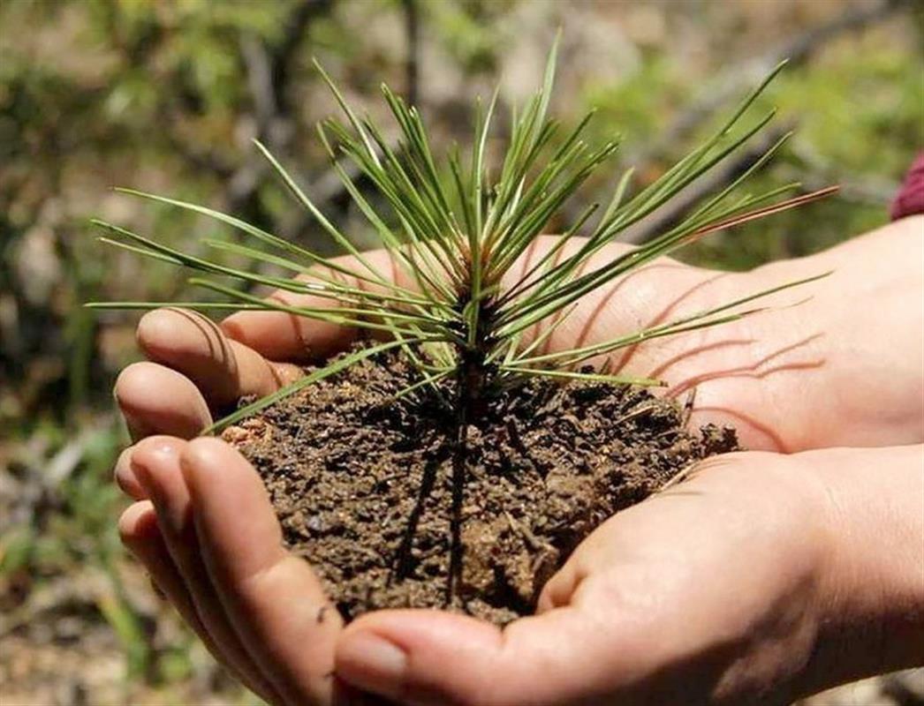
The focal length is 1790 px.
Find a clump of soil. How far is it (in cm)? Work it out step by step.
Location: (405, 482)
Endpoints: (272, 497), (734, 445)
Size in pixels = √((734 - 272)² + (497 - 445)²) = 465 px
True size ≈ 9.5 cm
Distance = focal length × true size / size in pixels = 1790 × 9.5 / 465 = 36.6 cm
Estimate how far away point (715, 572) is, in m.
0.339
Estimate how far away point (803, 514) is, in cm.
36.6
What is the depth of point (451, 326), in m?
0.374
